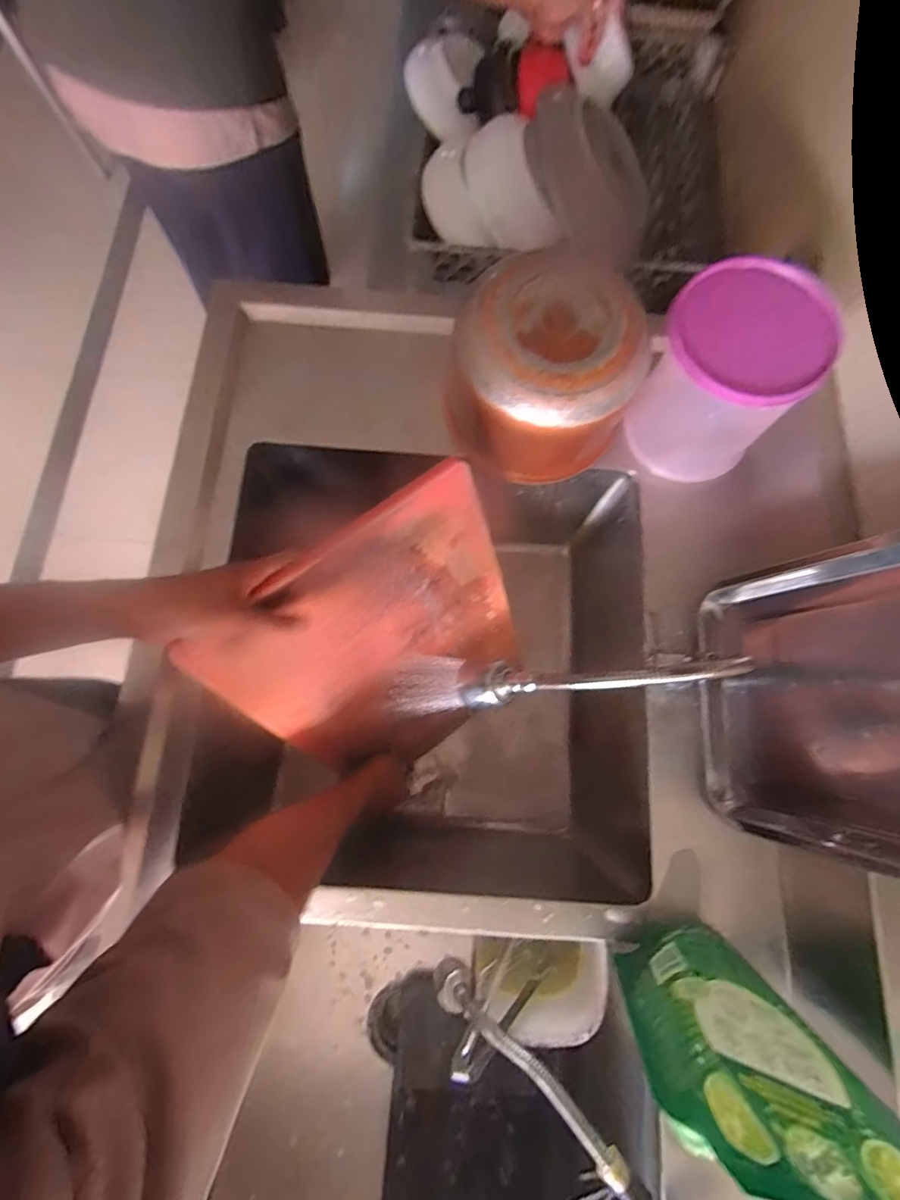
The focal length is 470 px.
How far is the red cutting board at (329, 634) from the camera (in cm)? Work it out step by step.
Opposite edges: (172, 664), (470, 467)
Actual span ≈ 43.8 cm
Apparent span = √((470 - 172)² + (664 - 467)²) = 357 px
Depth = focal length × actual span / apparent span = 470 × 43.8 / 357 = 57.7 cm
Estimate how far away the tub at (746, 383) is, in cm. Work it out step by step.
Opposite edges: (630, 451), (815, 276)
Actual span ≈ 28.4 cm
Apparent span = √((815 - 630)² + (451 - 276)²) = 255 px
Depth = focal length × actual span / apparent span = 470 × 28.4 / 255 = 52.3 cm
